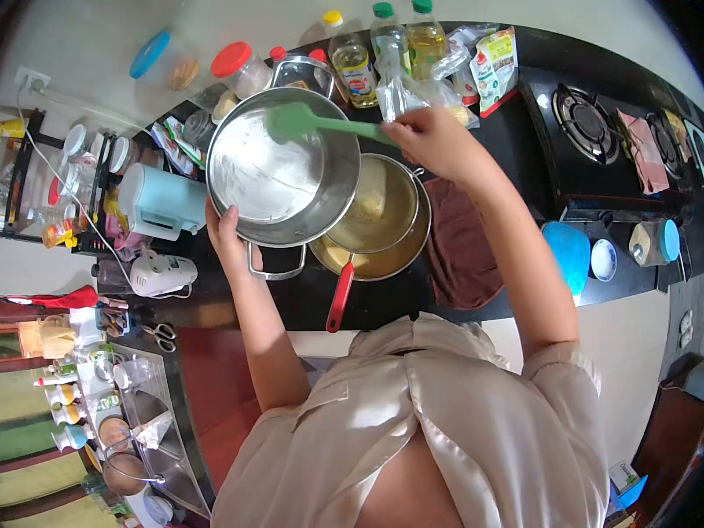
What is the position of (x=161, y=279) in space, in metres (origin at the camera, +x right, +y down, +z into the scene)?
(-0.497, 0.040, 0.583)

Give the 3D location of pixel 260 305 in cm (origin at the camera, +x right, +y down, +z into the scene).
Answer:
(-12.6, 5.7, 35.7)

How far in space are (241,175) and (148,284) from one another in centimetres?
45.0

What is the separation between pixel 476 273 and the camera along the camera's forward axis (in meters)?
0.537

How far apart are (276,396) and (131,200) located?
21.05 inches

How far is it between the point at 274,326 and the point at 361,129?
0.939 ft

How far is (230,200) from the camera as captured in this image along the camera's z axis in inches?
14.60

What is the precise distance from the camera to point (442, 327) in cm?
43.2

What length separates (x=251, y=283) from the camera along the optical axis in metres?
0.345

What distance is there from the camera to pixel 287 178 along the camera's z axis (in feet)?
1.343

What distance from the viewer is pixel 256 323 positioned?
355 millimetres

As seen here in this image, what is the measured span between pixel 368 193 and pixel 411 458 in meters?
0.450

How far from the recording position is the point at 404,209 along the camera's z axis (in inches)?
18.62

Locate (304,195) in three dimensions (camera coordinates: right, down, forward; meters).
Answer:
(-0.078, -0.115, 0.437)

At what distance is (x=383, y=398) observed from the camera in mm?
223

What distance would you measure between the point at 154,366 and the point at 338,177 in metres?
0.946

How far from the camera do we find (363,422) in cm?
20.6
